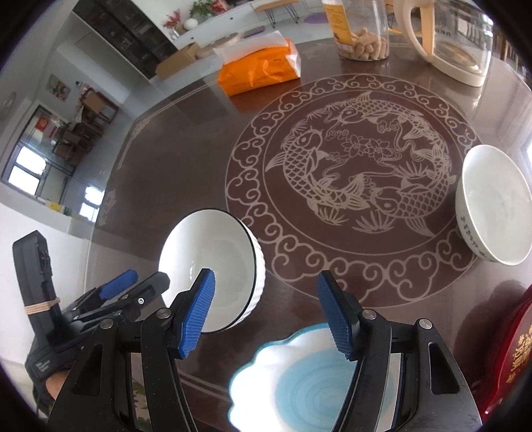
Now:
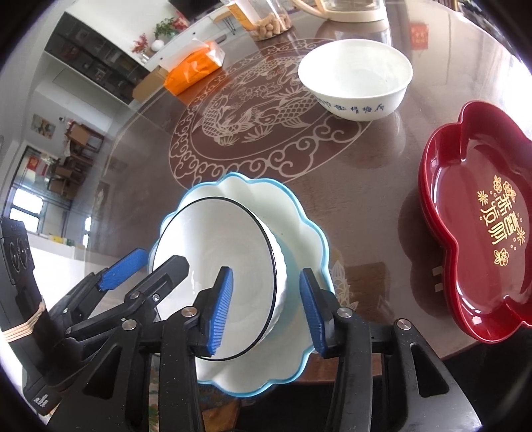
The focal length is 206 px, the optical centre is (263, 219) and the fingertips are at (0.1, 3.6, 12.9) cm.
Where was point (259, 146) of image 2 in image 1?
[376, 245]
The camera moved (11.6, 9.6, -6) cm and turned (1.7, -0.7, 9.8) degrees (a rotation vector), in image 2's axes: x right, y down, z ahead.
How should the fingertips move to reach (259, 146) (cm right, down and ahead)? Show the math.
Match in image 1: (376, 245)
Lens distortion: too large to triangulate
Depth ~ 22.8 cm
Right of the camera ~ -0.4 cm
Down from the camera ~ -8.5 cm
From the fingertips = (right, down, depth) - fingertips = (-0.4, -8.5, 22.8) - (0.1, 3.6, 12.9) = (-0.5, -12.1, 9.9) cm
Between the fingers? no
